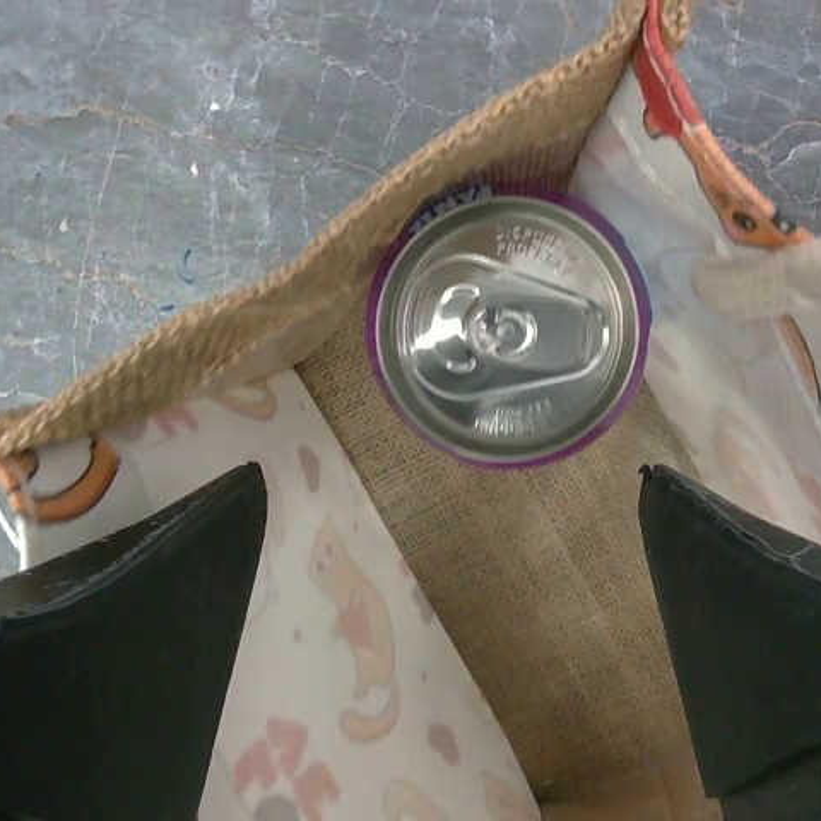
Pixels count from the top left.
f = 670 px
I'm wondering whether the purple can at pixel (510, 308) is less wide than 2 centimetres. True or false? false
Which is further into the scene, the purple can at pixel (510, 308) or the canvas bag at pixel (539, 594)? the canvas bag
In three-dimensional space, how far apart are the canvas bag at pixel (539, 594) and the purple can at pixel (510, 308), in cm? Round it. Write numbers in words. sixteen centimetres
